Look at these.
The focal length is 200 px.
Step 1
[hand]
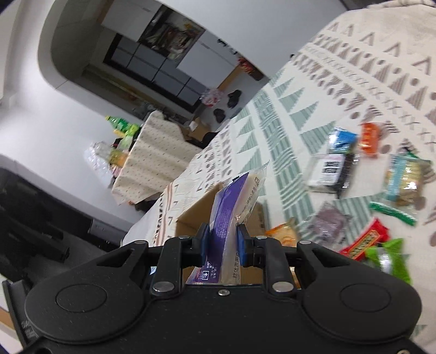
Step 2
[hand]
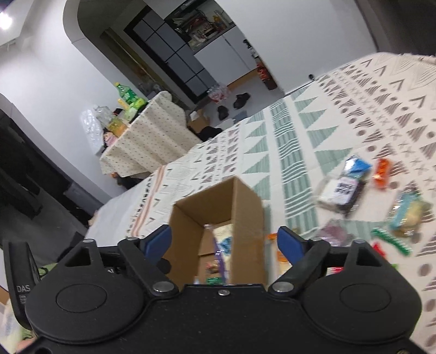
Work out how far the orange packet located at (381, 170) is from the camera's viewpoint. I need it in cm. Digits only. 23.0
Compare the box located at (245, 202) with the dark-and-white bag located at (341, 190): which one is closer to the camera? dark-and-white bag
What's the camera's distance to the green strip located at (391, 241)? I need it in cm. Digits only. 17.8
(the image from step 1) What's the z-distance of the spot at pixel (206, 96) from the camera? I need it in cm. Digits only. 249.9
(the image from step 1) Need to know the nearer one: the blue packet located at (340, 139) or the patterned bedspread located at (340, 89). blue packet
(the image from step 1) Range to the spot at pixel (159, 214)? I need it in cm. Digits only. 89.9
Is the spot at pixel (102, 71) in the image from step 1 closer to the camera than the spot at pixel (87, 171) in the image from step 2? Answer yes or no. no
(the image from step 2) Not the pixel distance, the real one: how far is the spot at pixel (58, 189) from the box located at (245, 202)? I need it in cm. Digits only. 275.3
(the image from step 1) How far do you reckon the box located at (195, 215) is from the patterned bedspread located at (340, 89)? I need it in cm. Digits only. 37.4
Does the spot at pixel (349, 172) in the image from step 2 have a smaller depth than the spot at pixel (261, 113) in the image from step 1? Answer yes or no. yes
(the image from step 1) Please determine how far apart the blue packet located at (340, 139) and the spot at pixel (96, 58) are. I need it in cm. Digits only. 375.9
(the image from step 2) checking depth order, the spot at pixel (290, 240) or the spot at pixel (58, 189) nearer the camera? spot at pixel (290, 240)
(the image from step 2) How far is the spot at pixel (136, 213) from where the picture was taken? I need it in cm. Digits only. 78.0
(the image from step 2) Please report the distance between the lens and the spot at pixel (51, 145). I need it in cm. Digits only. 125.2
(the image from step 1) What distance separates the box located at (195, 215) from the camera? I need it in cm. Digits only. 39.3
